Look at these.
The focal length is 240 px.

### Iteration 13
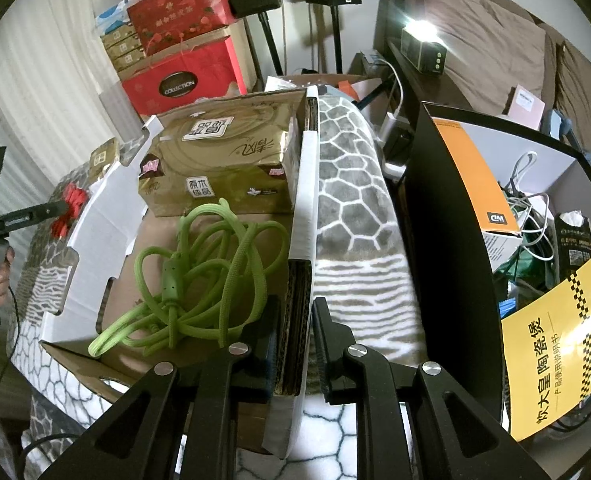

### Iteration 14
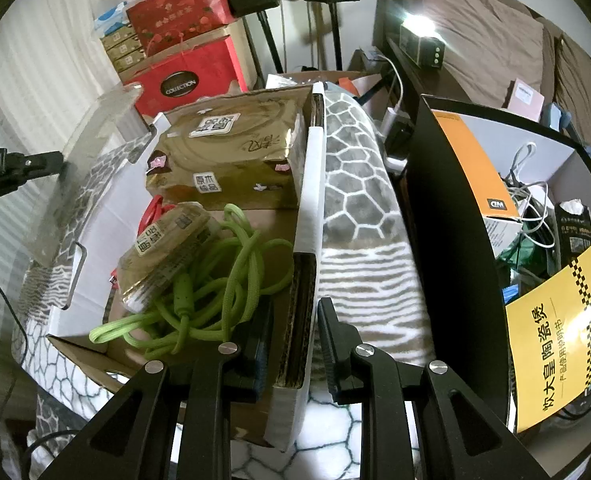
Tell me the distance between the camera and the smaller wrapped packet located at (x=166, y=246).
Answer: Around 12.5 cm
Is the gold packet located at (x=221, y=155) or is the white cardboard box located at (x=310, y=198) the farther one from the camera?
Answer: The gold packet
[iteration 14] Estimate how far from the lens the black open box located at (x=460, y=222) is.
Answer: Around 13.4 cm
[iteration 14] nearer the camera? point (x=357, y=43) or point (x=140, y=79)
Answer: Point (x=140, y=79)
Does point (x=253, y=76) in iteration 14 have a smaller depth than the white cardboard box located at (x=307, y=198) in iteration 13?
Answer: No
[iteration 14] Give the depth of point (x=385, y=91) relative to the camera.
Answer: Around 54.6 cm
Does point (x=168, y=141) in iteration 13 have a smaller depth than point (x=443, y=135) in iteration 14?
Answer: No
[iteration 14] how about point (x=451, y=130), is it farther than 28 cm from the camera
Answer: No
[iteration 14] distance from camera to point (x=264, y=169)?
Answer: Around 15.7 cm
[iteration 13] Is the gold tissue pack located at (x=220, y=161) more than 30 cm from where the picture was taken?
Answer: No
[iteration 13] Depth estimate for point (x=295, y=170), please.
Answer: Around 16.8 cm
